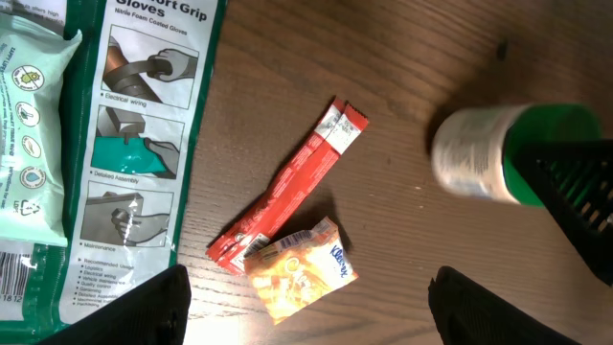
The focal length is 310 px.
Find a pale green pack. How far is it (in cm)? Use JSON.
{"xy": [36, 53], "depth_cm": 15.7}
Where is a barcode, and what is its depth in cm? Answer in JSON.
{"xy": [13, 269], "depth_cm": 19.1}
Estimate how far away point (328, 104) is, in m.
0.24
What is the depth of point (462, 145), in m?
0.22
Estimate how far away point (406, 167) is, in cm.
26.7
